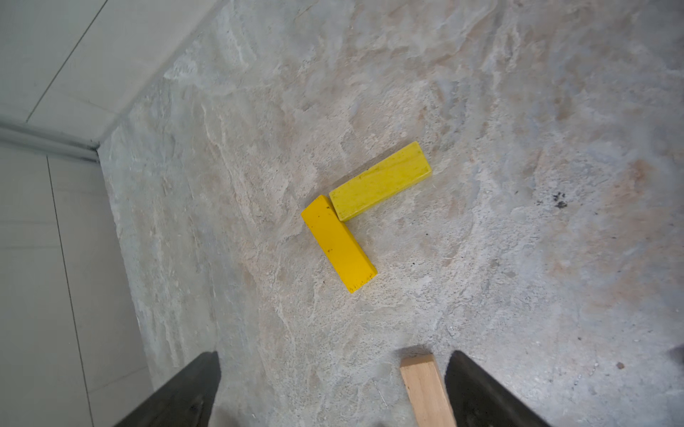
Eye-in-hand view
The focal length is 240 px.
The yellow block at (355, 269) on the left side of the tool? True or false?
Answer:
False.
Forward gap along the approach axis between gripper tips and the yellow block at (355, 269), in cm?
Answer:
11.1
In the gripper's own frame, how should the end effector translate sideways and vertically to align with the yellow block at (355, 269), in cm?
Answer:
2.0 to the right, 4.3 down
